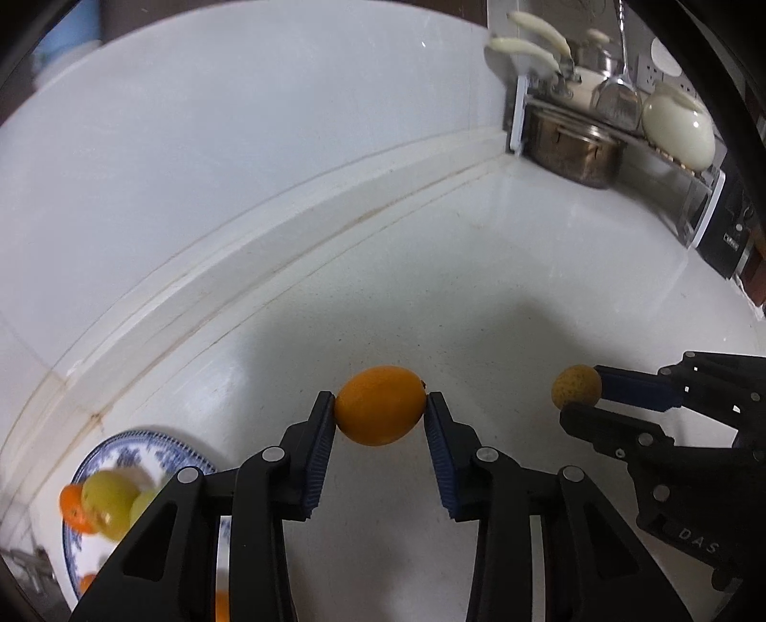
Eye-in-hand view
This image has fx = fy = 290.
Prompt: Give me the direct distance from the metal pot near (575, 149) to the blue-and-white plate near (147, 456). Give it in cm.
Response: about 62.2 cm

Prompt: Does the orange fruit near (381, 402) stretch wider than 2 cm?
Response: yes

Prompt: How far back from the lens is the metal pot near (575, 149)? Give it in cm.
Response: about 32.9 cm

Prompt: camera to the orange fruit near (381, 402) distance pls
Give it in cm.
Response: about 10.2 cm

